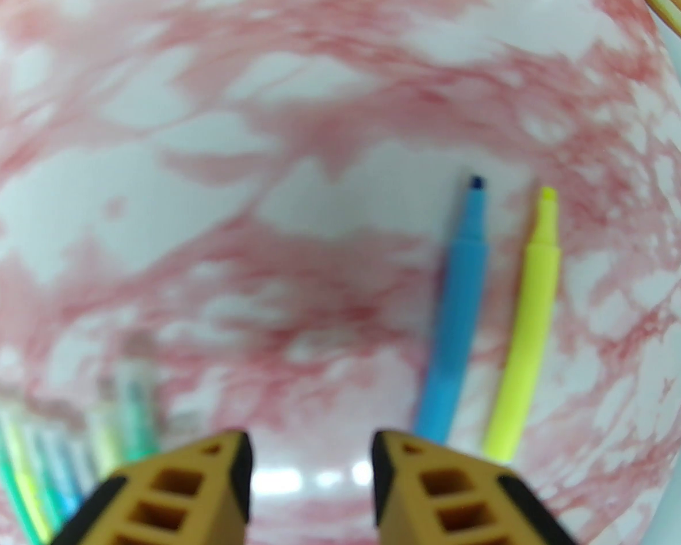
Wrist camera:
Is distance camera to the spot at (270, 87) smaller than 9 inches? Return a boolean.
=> true
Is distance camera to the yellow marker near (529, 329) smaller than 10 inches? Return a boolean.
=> true
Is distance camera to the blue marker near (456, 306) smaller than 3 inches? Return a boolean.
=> false
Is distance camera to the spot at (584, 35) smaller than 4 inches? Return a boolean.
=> false
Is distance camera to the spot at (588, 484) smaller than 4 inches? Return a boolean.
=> false
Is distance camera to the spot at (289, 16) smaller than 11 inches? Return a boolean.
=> true
